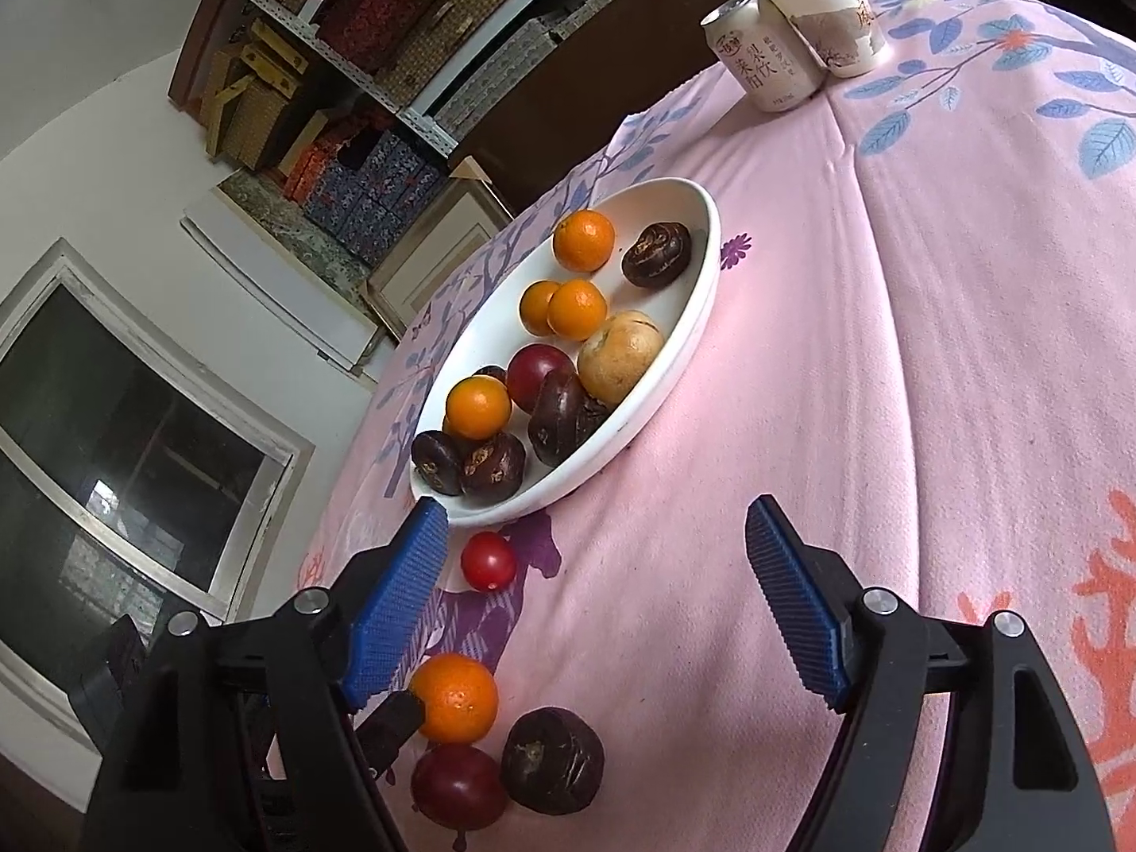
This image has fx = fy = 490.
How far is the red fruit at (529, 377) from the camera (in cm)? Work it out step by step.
Physical span ~ 3.7 cm
Endpoints: (510, 396), (559, 348)
Apparent span = sqrt((559 - 510)**2 + (396 - 348)**2) = 69 px
Depth = focal length * physical span / apparent span = 490 * 3.7 / 69 = 26.3 cm
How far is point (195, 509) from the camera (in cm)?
117.3
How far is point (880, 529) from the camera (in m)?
0.12
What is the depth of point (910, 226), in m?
0.17
